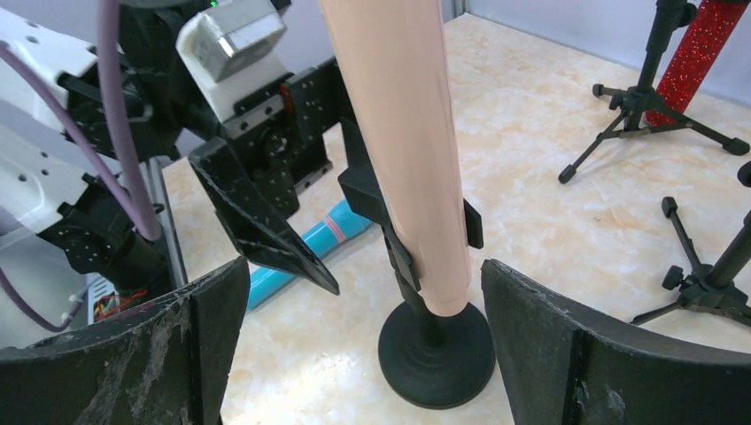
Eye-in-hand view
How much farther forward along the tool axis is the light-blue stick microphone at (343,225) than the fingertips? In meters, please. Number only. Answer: 0.205
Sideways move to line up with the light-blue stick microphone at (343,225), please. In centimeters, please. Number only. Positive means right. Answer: -3.4
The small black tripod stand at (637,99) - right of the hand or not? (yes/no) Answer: yes
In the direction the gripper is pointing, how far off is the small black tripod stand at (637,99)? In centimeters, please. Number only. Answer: 29.5
